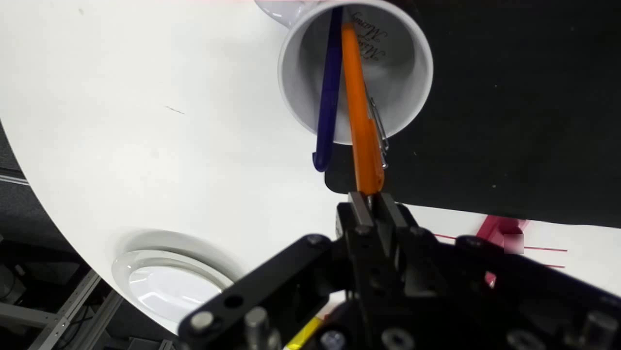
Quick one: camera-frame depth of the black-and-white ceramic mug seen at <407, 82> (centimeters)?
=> 22.2
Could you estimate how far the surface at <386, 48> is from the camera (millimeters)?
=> 265
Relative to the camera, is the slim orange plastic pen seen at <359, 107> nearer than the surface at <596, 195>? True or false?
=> True
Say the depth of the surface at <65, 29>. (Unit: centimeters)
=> 31.2
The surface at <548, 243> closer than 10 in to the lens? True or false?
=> False
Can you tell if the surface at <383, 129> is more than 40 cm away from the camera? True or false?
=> False
